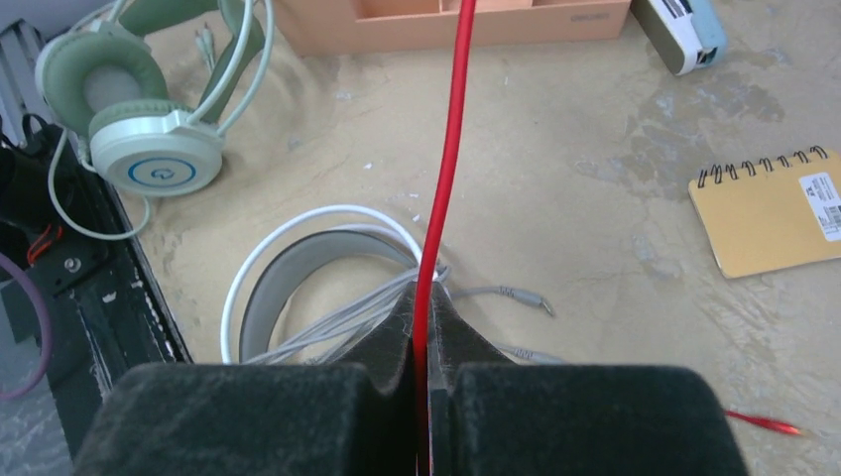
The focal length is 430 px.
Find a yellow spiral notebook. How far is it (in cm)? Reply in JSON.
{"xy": [766, 202], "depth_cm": 31.9}
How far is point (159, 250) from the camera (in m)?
0.414
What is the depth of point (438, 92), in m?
0.412
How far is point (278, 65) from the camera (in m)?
0.458
